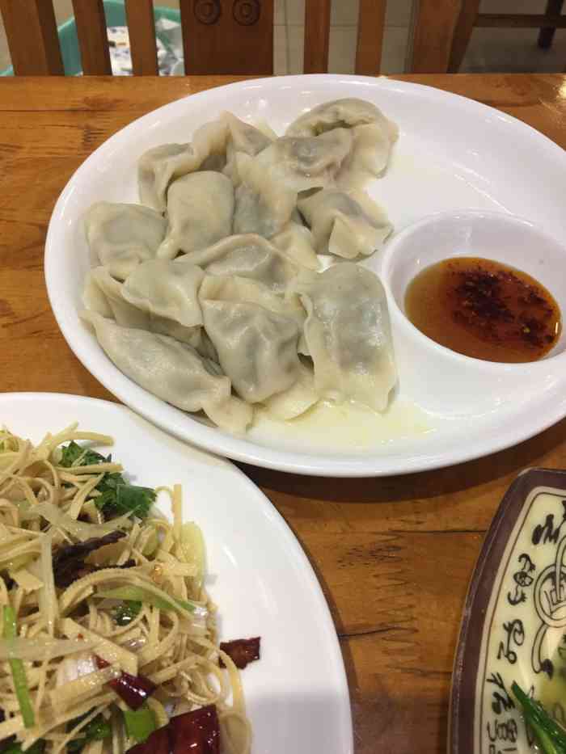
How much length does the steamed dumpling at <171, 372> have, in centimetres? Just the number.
8.4

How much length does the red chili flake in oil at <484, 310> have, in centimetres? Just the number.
7.7

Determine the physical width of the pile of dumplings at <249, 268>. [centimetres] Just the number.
15.2

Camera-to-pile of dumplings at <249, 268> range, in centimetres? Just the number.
47.4

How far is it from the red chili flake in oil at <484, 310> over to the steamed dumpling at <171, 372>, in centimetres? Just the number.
16.0

